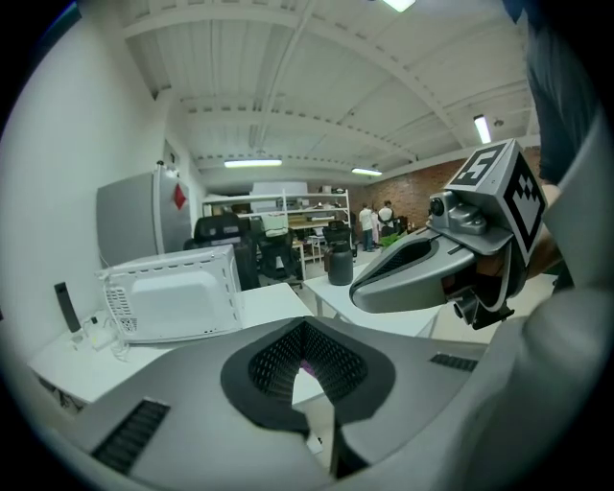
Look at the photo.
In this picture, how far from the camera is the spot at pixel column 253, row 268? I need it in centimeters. 103.5 cm
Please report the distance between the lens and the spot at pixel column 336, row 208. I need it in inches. 161.5 in
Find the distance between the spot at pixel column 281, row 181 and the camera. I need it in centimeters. 429.9 cm
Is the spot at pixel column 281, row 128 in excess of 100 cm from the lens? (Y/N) Y
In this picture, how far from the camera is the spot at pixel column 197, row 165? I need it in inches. 106.3 in
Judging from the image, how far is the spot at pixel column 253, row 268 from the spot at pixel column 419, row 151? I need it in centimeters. 511.4 cm
